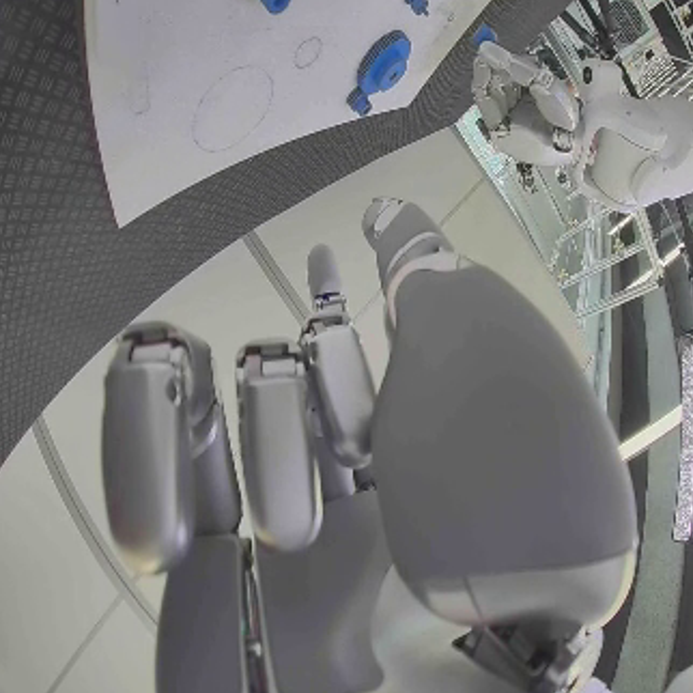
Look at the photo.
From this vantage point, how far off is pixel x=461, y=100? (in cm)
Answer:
51
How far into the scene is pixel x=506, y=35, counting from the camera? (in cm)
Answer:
32
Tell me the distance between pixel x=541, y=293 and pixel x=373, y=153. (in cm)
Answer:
100
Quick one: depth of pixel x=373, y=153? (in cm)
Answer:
46
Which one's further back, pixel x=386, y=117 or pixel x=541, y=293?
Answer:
pixel x=541, y=293
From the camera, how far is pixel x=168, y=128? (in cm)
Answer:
15
